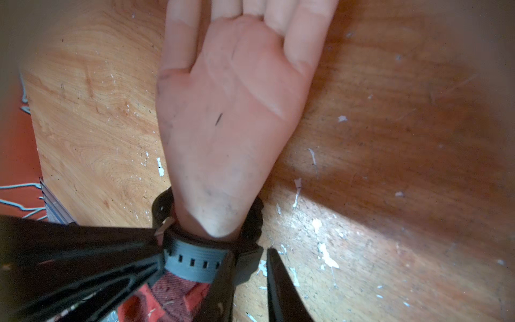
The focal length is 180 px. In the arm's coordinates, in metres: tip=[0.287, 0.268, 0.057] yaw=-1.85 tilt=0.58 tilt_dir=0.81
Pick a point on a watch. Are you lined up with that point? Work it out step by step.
Watch: at (194, 255)
Where the gripper would land: (284, 219)
Error right in the image ≈ -0.030 m
Error up in the image ≈ -0.003 m
Image right, in the arm's axes = (cos(yaw), sin(yaw)) = (cos(-1.85), sin(-1.85)) = (-0.276, -0.961)
Image up, in the arm's axes = (-sin(yaw), cos(yaw)) = (0.961, -0.276)
Move = error right × image right + error up × image up = -0.030 × (-0.276, -0.961) + (-0.003) × (0.961, -0.276) = (0.005, 0.030) m
New position = tip + move = (0.287, 0.268) + (0.005, 0.030) = (0.292, 0.298) m
Distance to move = √(0.005² + 0.030²) = 0.030 m
Lined up (within 0.02 m)? 0.030 ≥ 0.02, so no
